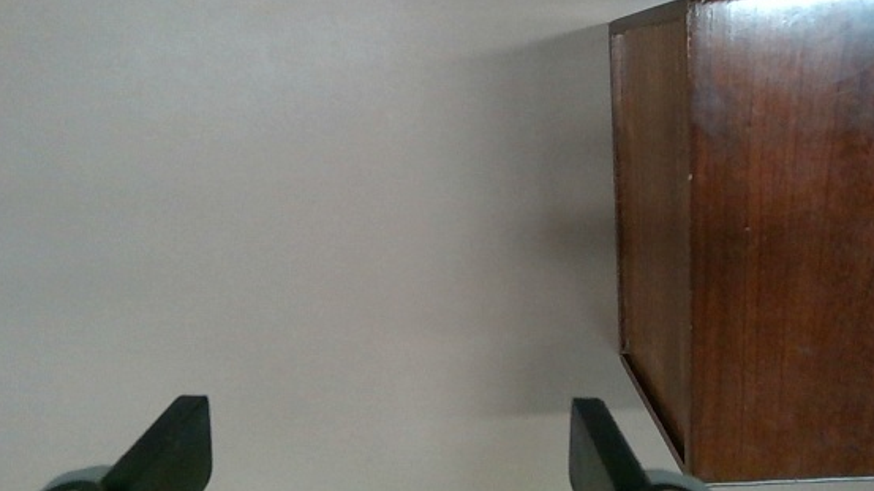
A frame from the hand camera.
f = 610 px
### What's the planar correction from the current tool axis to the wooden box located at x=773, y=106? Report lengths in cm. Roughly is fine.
right: 23, up: 10

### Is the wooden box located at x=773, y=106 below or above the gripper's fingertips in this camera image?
above

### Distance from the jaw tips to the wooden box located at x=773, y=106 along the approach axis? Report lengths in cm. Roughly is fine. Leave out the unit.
23

